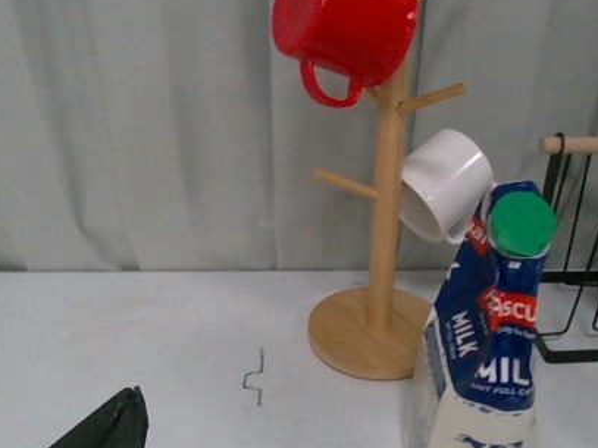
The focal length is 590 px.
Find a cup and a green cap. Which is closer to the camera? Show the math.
Cup: pixel (343, 12), depth ≈ 33.4 cm
Green cap: pixel (522, 224), depth ≈ 27.2 cm
Comparison: 27.2 < 33.4
Answer: green cap
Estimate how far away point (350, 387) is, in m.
0.471
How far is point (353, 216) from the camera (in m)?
0.565
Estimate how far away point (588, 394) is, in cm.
46.3
